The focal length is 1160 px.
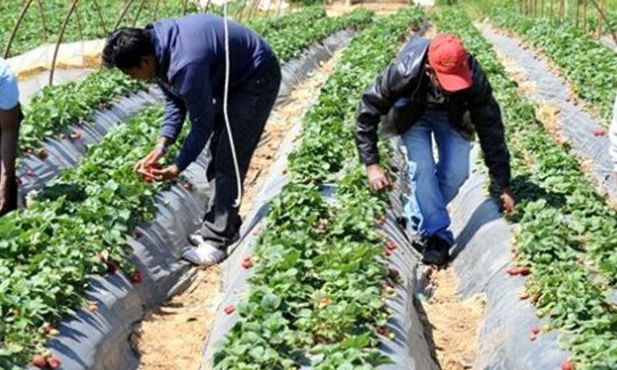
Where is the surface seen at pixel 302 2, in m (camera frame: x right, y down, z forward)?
(-0.21, -6.05, 38.54)

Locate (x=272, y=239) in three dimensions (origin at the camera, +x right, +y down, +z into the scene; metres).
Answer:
(-0.23, 0.34, 7.34)

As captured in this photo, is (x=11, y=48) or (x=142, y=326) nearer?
(x=142, y=326)

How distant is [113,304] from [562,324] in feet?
8.65

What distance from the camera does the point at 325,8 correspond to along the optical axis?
35.0 m

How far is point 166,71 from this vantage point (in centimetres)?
747

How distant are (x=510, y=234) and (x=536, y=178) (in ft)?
4.31

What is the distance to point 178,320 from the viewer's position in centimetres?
771

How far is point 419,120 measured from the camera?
318 inches

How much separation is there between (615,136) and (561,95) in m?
7.78

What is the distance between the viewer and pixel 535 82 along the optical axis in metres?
16.9

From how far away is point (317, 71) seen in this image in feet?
66.5

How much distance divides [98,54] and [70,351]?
1206 centimetres

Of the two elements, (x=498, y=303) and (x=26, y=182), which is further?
(x=26, y=182)

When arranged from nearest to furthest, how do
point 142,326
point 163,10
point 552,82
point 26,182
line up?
point 142,326 → point 26,182 → point 552,82 → point 163,10

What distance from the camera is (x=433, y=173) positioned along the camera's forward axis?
8.19m

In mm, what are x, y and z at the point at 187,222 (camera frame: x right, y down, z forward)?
(-958, 295, 9246)

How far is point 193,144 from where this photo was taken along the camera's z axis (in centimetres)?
772

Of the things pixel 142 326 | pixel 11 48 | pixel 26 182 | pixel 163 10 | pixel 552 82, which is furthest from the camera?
pixel 163 10

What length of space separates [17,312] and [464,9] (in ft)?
100.0

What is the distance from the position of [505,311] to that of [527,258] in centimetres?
45

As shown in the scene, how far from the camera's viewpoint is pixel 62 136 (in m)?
11.1

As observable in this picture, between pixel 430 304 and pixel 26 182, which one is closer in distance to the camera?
pixel 430 304
